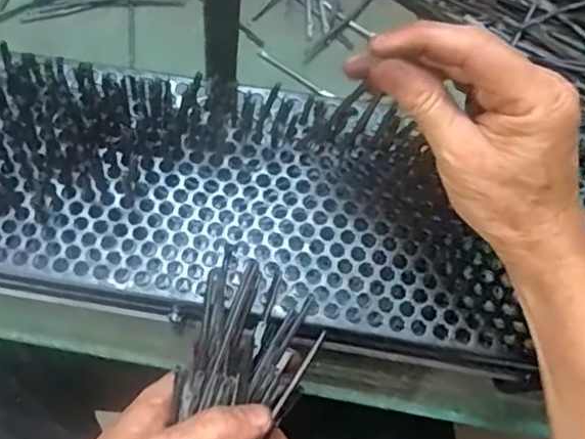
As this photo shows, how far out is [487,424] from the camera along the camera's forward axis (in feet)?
1.372

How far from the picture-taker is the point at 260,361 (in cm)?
31.8

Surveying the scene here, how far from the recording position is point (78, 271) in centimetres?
32.4

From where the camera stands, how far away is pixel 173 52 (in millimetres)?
476

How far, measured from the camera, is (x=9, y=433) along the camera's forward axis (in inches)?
18.37

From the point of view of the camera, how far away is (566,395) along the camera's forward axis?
0.295 m

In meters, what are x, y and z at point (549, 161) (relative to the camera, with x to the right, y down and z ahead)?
(0.107, -0.026, 0.274)

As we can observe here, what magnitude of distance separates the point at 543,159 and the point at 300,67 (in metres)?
0.254

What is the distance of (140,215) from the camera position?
1.114 feet

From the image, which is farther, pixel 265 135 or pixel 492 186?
pixel 265 135

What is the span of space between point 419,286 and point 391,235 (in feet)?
0.103

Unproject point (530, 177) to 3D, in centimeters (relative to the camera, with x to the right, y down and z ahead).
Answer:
(9.9, -1.9, 27.5)

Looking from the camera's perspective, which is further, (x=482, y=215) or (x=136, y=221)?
(x=136, y=221)

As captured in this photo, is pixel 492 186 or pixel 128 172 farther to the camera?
pixel 128 172

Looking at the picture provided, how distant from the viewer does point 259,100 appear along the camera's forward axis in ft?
1.197

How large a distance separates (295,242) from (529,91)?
143mm

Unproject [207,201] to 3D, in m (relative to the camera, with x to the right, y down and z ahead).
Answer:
(-0.052, -0.011, 0.348)

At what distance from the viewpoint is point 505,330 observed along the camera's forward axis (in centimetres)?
34.1

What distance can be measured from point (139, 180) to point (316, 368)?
0.170 meters

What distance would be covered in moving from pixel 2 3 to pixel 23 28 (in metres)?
0.032

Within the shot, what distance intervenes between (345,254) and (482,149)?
10.0cm
